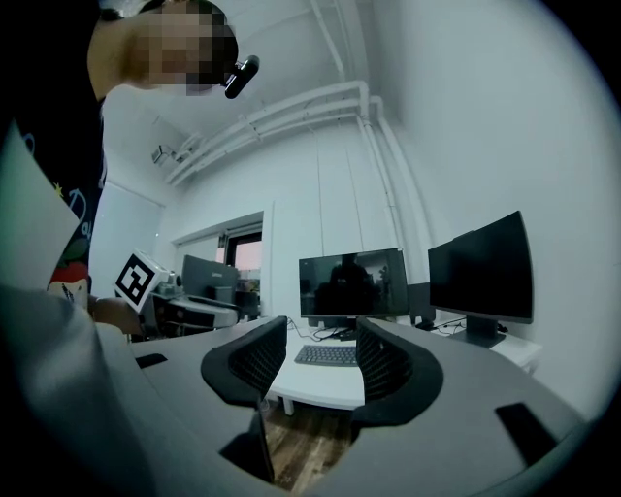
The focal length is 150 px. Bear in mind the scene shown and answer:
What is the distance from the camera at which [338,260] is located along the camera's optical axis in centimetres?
84.5

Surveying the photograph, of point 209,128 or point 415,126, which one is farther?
point 209,128

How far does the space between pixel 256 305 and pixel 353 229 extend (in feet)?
3.170

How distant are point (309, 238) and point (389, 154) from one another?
1.080m

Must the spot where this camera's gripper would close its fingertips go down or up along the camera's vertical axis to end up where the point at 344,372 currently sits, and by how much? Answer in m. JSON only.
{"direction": "down", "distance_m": 0.362}

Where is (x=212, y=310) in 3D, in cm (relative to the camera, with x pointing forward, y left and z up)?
(16.5, 14.1, -8.4)

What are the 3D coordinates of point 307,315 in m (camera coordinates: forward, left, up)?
(0.832, 0.059, -0.408)

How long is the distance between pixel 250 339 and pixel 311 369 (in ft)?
1.710

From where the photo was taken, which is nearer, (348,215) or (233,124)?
(348,215)

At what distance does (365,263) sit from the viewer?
78.9cm

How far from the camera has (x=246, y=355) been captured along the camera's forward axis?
0.211 feet

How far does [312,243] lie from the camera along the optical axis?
3.857 ft

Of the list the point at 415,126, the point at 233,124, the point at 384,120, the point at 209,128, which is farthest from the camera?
the point at 209,128

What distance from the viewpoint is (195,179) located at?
217.0 cm

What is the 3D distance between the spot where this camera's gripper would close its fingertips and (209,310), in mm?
150

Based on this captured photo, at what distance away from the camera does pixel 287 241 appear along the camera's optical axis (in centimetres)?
124.6

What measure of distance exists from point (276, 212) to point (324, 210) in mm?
477

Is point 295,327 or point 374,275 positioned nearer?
point 374,275

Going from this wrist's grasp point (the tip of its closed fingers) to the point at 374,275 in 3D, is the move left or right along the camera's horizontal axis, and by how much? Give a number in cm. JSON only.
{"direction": "right", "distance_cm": 31.5}

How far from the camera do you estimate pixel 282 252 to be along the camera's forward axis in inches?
48.57

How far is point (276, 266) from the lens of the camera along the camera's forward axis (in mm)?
1224

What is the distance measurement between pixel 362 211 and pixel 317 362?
3.392 feet

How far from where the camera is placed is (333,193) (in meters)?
1.231

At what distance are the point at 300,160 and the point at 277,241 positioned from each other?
908mm

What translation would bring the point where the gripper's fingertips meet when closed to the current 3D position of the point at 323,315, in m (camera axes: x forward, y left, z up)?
(0.694, -0.045, -0.339)

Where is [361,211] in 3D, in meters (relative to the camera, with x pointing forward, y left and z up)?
(1.123, -0.352, 0.290)

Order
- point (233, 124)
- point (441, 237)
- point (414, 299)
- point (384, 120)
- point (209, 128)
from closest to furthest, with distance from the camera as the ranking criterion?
1. point (414, 299)
2. point (441, 237)
3. point (384, 120)
4. point (233, 124)
5. point (209, 128)
